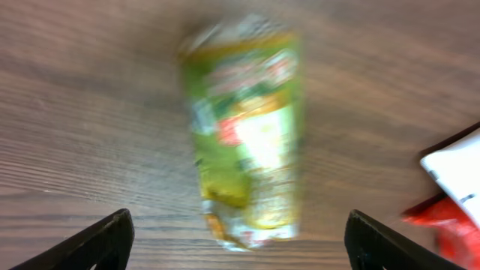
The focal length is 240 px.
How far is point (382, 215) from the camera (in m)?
0.208
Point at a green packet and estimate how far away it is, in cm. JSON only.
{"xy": [241, 57], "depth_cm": 15.4}
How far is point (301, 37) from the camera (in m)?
0.153
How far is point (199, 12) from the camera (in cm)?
14.3
